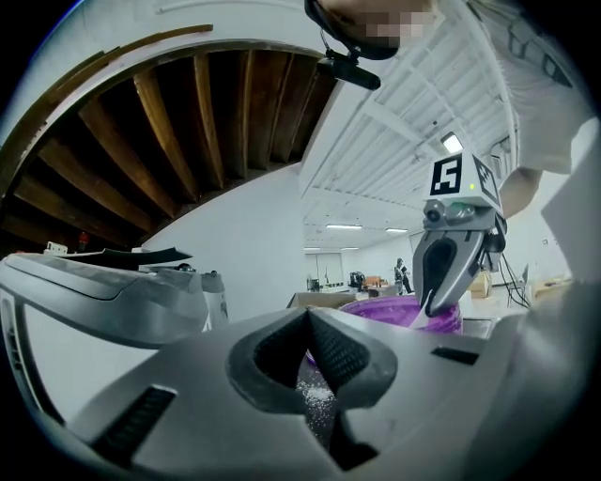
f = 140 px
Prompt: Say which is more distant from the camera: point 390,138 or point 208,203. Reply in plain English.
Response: Point 390,138.

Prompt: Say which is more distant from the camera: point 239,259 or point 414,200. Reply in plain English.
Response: Point 414,200.

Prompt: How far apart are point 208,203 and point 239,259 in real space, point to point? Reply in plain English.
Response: It's about 0.66 m.

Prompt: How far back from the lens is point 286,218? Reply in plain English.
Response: Point 286,218 sits about 1.64 m away.

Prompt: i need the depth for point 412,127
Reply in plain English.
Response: Its depth is about 1.19 m.

